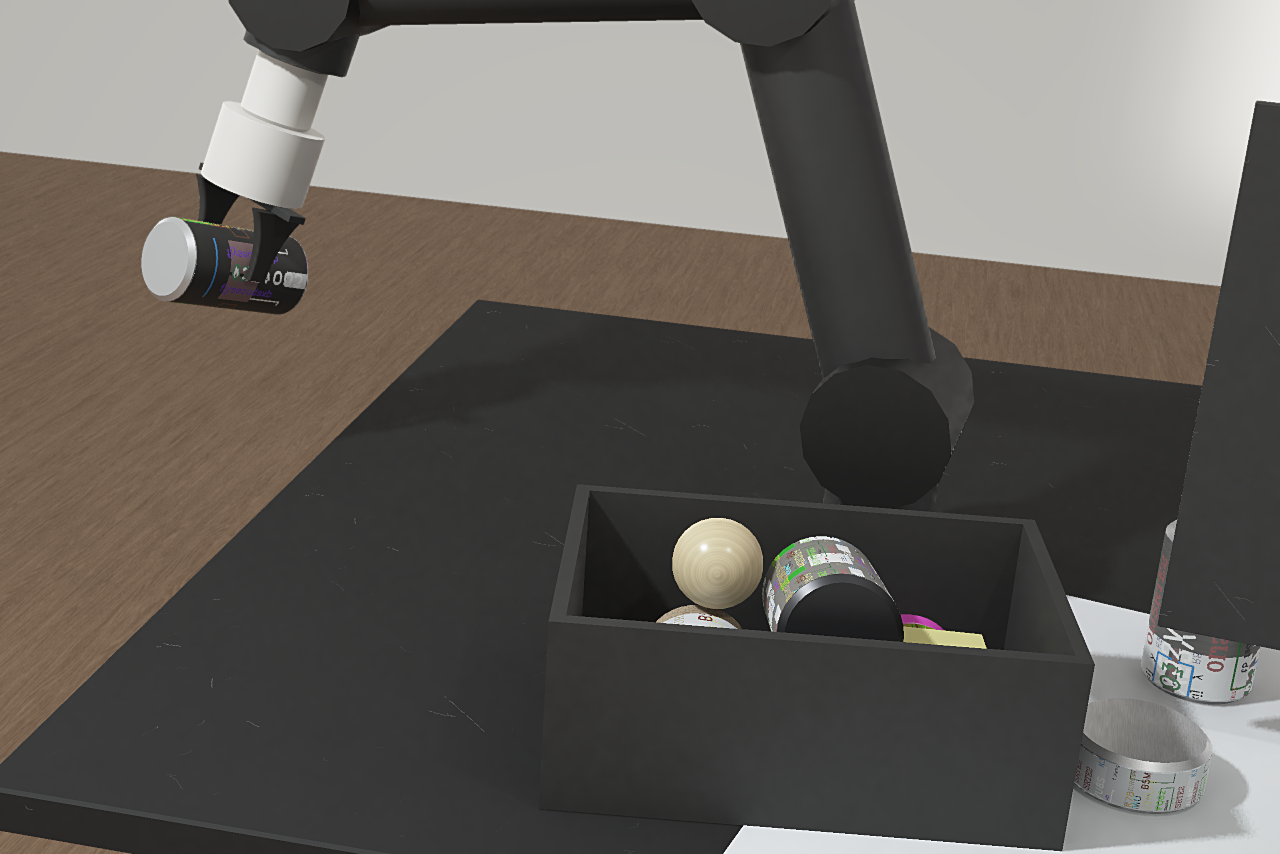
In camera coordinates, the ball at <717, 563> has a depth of 1.07 metres.
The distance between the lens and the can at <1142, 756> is 1.04 metres.
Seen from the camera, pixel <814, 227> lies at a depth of 1.22 metres.
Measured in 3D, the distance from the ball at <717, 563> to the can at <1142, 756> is 0.28 metres.
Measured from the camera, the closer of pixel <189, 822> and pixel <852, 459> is pixel <189, 822>.
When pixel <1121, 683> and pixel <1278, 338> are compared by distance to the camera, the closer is pixel <1278, 338>.
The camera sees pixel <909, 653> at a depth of 0.97 metres.
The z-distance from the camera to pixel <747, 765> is 1.00 metres.
